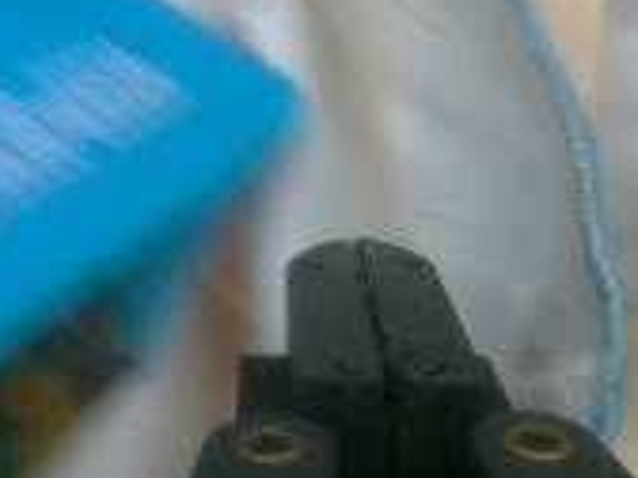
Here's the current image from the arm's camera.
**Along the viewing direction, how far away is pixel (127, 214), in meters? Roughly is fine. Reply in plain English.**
Along the camera's viewing axis, pixel (127, 214) is 0.11 meters out.

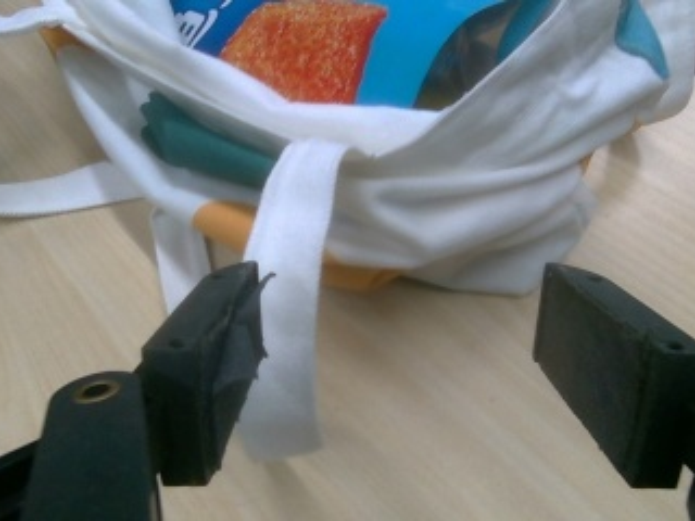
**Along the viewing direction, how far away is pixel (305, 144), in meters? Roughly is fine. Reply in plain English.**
Along the camera's viewing axis, pixel (305, 144) is 0.14 meters out.

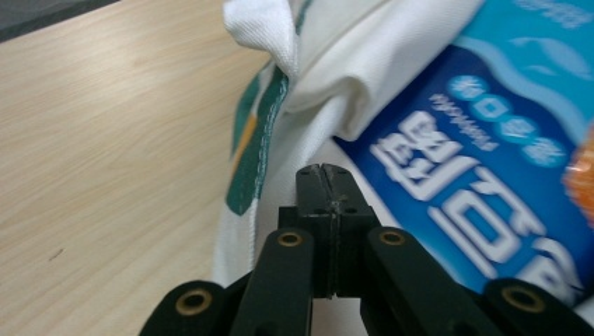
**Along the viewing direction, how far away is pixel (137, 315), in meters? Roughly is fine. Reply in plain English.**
Along the camera's viewing axis, pixel (137, 315) is 0.18 meters out.

